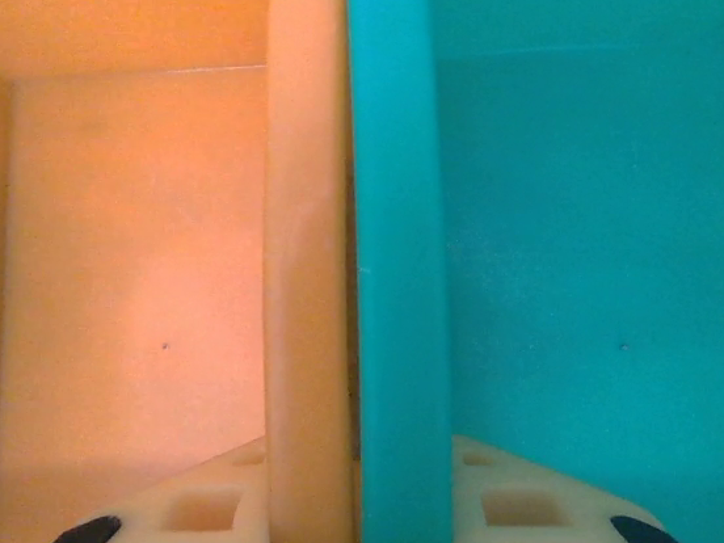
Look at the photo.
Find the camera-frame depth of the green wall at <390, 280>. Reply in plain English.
The camera sees the green wall at <390, 280> at a depth of 5.7 cm.

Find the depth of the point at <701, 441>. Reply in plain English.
The camera sees the point at <701, 441> at a depth of 12.4 cm.

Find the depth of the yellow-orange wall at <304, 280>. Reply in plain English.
The camera sees the yellow-orange wall at <304, 280> at a depth of 6.0 cm.

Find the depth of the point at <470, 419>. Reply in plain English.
The camera sees the point at <470, 419> at a depth of 12.8 cm.

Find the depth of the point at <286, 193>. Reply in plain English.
The camera sees the point at <286, 193> at a depth of 6.1 cm.

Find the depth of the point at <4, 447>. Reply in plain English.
The camera sees the point at <4, 447> at a depth of 13.6 cm.

